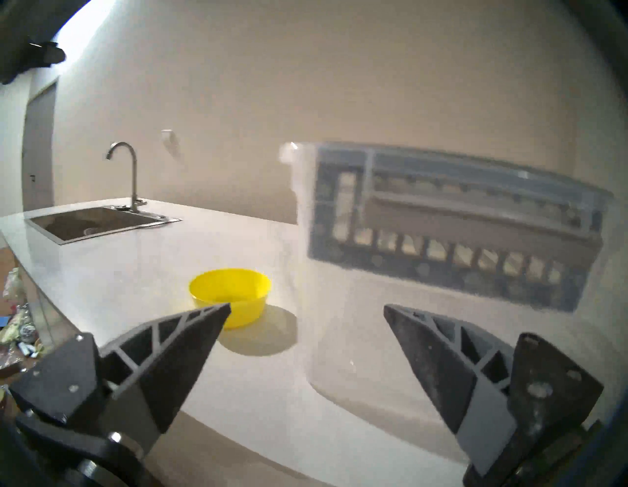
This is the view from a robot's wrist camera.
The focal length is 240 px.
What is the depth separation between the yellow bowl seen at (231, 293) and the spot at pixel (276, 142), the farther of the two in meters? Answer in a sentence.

Measured from the camera, the spot at pixel (276, 142) sits behind the yellow bowl seen at (231, 293) by 0.829 meters.

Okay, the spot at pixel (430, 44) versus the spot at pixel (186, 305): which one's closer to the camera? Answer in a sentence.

Checking the spot at pixel (430, 44) against the spot at pixel (186, 305), the one with less depth is the spot at pixel (186, 305).

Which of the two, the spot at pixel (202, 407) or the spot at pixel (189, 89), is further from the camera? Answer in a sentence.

Depth comparison of the spot at pixel (202, 407) and the spot at pixel (189, 89): the farther is the spot at pixel (189, 89).

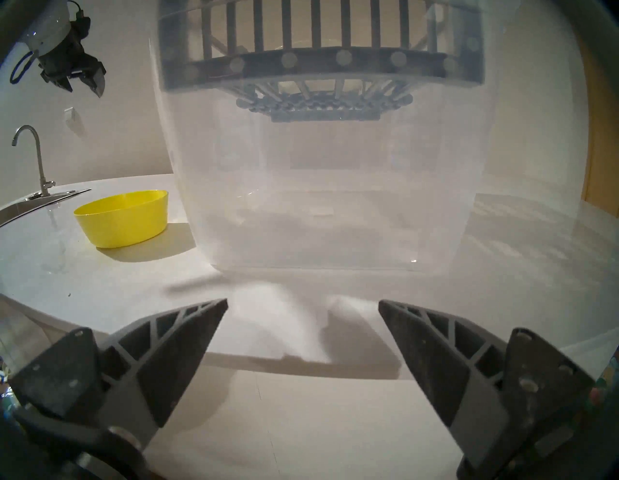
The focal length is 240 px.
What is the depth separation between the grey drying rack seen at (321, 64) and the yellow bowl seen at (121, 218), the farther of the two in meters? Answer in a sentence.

Measured from the camera, the yellow bowl seen at (121, 218) sits behind the grey drying rack seen at (321, 64) by 0.103 meters.

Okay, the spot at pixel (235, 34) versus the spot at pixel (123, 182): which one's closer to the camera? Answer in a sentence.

Checking the spot at pixel (235, 34) against the spot at pixel (123, 182), the one with less depth is the spot at pixel (235, 34).

